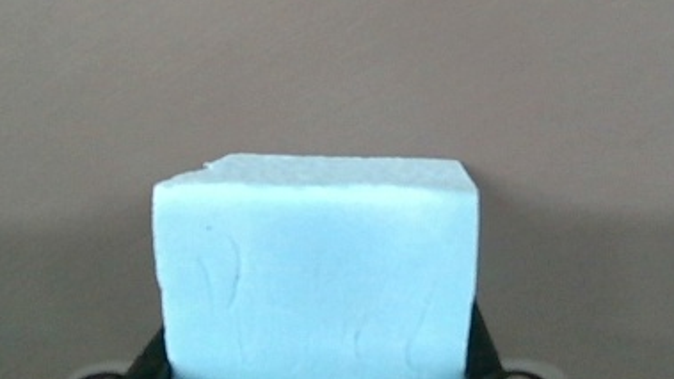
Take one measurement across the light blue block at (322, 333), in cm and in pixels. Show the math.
Actual size ≈ 5.2 cm
Edge pixels: (166, 332), (467, 335)
Size in the image = sqrt((467 - 166)^2 + (335 - 332)^2) = 301 px
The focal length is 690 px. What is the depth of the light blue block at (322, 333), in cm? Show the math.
Depth = focal length * actual size / size in the image = 690 * 5.2 / 301 = 11.9 cm
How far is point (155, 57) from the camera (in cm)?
17.6
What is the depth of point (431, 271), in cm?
11.7
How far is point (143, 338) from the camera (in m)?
0.18
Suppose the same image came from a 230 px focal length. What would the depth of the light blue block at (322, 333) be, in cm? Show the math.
Depth = focal length * actual size / size in the image = 230 * 5.2 / 301 = 4.0 cm
